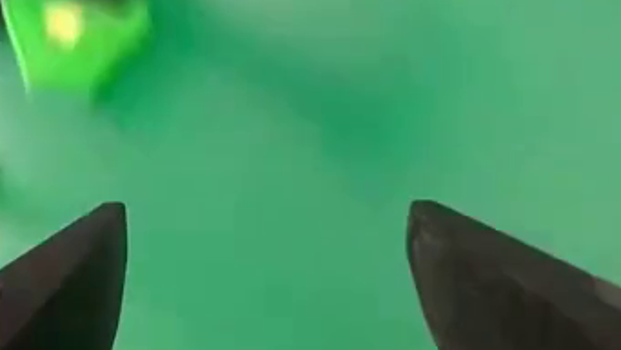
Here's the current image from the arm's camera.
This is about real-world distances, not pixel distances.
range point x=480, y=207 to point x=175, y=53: 24.9 centimeters
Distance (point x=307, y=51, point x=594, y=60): 15.3 centimeters
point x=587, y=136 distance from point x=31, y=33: 41.2 centimeters
